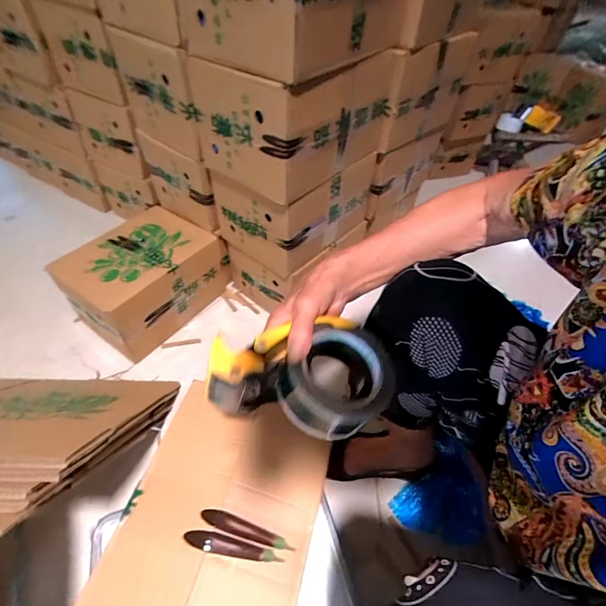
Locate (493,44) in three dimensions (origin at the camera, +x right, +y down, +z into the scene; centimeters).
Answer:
(57.9, -78.4, 103.8)

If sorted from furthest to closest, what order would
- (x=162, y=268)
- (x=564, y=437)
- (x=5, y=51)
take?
(x=5, y=51) → (x=162, y=268) → (x=564, y=437)

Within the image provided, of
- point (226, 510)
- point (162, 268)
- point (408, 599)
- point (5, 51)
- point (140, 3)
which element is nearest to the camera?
point (408, 599)

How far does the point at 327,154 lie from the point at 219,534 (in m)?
0.57

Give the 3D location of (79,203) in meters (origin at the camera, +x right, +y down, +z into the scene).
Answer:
(-0.757, -0.336, 1.161)

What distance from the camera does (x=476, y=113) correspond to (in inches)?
46.87

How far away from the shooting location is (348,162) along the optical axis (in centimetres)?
67.4

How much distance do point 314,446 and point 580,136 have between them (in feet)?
7.41

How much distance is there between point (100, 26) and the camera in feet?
2.25

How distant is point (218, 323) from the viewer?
2.845 feet

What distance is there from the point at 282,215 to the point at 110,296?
1.214 feet

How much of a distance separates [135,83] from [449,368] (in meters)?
0.74

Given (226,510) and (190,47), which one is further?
(190,47)

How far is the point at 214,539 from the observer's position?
30.7 cm

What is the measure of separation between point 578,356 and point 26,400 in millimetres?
723

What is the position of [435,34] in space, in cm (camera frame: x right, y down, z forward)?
(25.2, -50.9, 64.9)

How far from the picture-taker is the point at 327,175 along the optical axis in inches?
25.36

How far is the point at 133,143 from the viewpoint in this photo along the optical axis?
0.86 m

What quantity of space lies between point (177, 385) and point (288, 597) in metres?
0.52

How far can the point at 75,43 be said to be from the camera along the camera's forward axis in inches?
29.61

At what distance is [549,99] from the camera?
1591mm

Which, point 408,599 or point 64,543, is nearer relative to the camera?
point 408,599

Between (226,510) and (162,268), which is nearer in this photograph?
(226,510)
